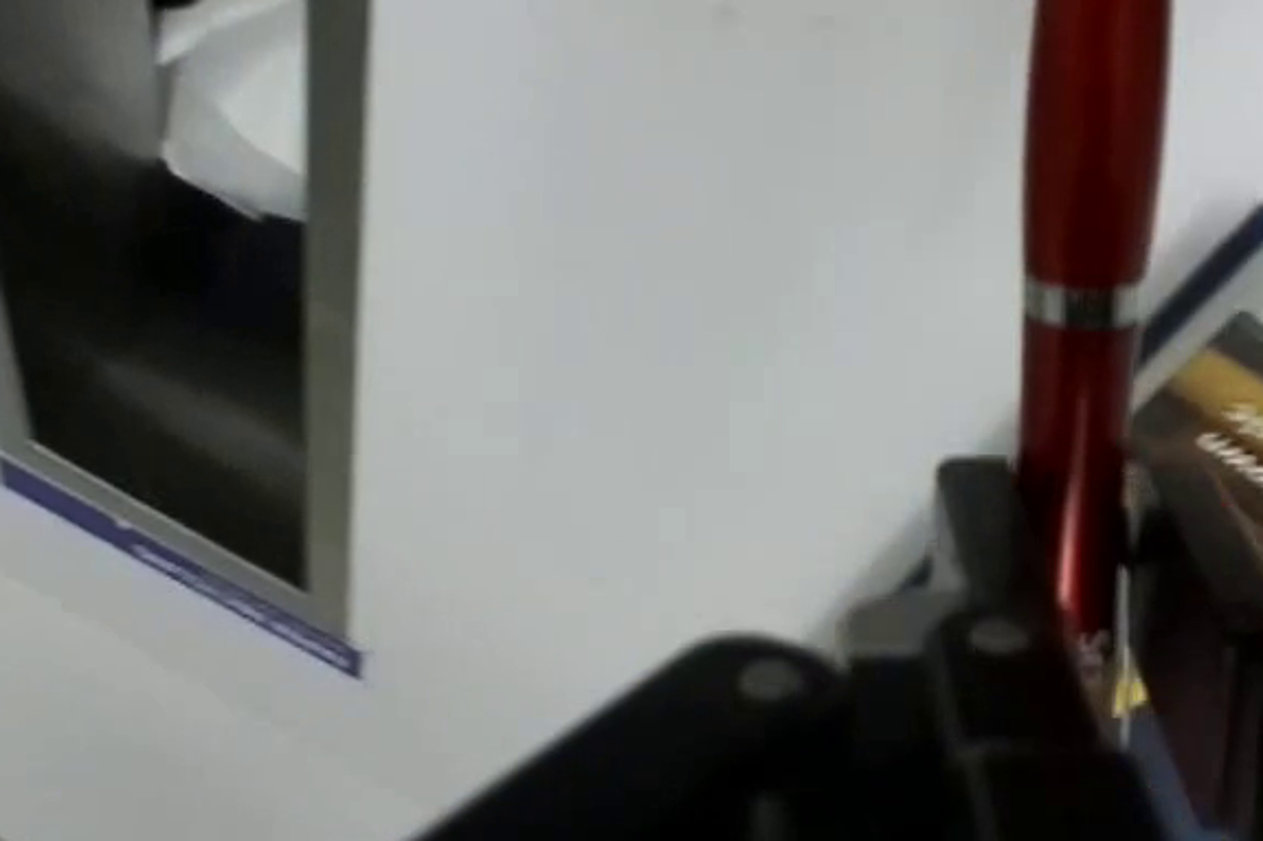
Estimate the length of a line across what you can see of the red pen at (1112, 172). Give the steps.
Physical size ≈ 1.2 cm
Endpoints: (1027, 166), (1159, 176)
Apparent size = √((1159 − 1027)² + (176 − 166)²) = 132 px
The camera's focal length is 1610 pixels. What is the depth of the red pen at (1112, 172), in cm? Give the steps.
Depth = focal length × physical size ÷ apparent size = 1610 × 1.2 ÷ 132 = 14.6 cm
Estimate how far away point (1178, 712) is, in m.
0.15
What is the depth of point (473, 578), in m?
0.57
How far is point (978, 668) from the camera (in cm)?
12.4
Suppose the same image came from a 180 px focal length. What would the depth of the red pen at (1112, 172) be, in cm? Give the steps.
Depth = focal length × physical size ÷ apparent size = 180 × 1.2 ÷ 132 = 1.6 cm
